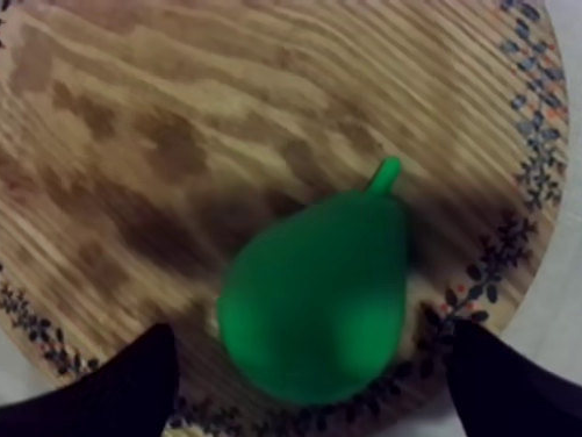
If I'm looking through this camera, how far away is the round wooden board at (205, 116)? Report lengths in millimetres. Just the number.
197
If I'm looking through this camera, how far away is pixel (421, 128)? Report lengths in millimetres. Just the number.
182
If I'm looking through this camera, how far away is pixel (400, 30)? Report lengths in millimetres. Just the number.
178
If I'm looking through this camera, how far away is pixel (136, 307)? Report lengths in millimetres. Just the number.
213
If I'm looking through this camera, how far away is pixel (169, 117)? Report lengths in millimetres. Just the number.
199
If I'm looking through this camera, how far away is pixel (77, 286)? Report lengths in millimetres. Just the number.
216
